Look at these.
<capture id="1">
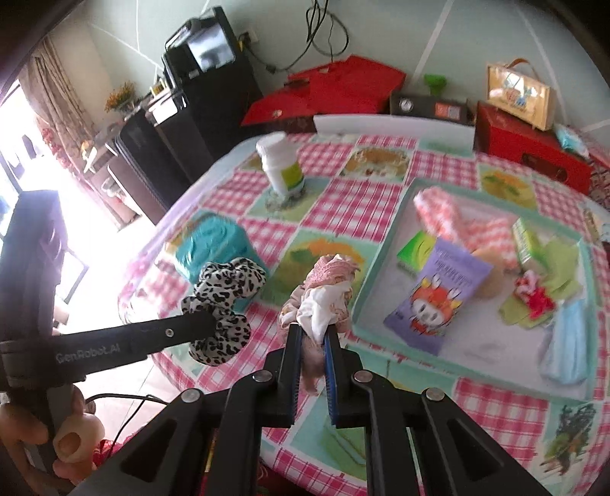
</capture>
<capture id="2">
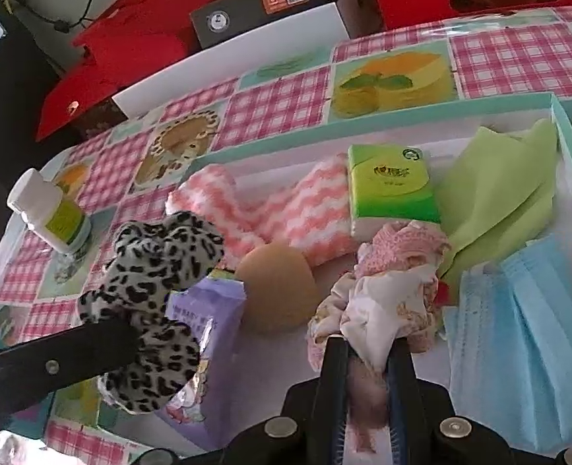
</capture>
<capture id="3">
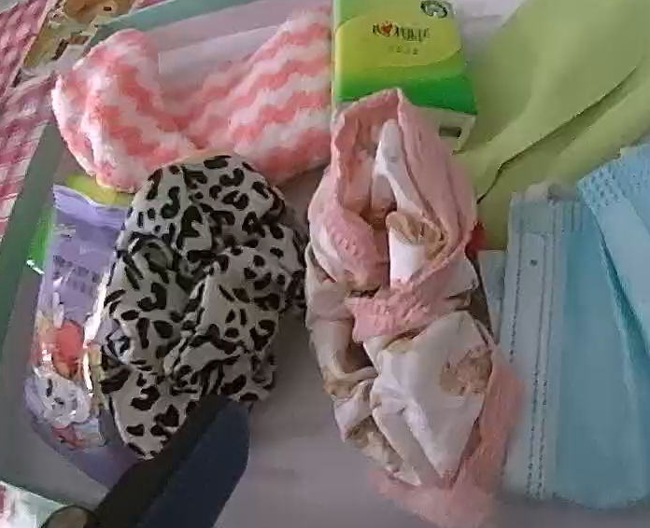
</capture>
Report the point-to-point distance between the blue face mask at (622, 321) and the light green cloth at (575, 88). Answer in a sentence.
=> A straight line from the blue face mask at (622, 321) to the light green cloth at (575, 88) would be 9.1 cm long.
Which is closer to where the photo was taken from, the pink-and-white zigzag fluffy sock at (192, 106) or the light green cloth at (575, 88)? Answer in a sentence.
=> Of the light green cloth at (575, 88) and the pink-and-white zigzag fluffy sock at (192, 106), the one nearer the lens is the light green cloth.
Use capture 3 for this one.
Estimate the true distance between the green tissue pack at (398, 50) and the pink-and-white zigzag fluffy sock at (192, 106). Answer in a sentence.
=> The green tissue pack at (398, 50) and the pink-and-white zigzag fluffy sock at (192, 106) are 9.3 cm apart.
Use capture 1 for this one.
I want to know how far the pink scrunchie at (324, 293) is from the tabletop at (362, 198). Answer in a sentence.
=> The estimated distance from the tabletop at (362, 198) to the pink scrunchie at (324, 293) is 25.0 cm.
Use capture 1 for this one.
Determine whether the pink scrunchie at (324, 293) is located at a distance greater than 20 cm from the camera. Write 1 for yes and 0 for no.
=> 0
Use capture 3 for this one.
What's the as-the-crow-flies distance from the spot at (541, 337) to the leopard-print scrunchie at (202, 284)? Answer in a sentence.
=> From the spot at (541, 337) to the leopard-print scrunchie at (202, 284) it is 9.0 cm.
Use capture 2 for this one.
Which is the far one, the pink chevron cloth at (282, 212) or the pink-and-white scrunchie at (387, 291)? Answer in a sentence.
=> Measured from the camera, the farther of the pink chevron cloth at (282, 212) and the pink-and-white scrunchie at (387, 291) is the pink chevron cloth.
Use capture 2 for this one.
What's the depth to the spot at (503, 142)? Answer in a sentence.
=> Relative to the camera, the spot at (503, 142) sits at a depth of 22.4 cm.
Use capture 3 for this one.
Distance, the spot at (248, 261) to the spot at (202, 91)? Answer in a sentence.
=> The segment joining the spot at (248, 261) and the spot at (202, 91) has a length of 10.7 cm.
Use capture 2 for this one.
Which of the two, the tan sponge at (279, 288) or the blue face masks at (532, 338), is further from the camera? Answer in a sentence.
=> Of the pair the tan sponge at (279, 288) and the blue face masks at (532, 338), the one farther out is the tan sponge.
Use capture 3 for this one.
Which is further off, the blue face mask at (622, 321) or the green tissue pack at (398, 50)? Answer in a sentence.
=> Of the blue face mask at (622, 321) and the green tissue pack at (398, 50), the camera is farther from the green tissue pack.
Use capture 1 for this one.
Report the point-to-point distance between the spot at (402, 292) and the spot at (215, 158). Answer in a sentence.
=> The spot at (402, 292) and the spot at (215, 158) are 80.9 cm apart.
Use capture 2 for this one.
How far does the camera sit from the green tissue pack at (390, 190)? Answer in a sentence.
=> The green tissue pack at (390, 190) has a depth from the camera of 21.5 cm.
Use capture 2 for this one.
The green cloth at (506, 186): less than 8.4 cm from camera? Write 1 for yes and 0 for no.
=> 0
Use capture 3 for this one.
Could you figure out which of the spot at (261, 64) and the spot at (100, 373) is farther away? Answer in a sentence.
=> Of the spot at (261, 64) and the spot at (100, 373), the camera is farther from the spot at (261, 64).
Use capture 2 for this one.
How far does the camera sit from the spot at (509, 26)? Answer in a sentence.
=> Looking through the camera, the spot at (509, 26) is about 31.4 cm away.
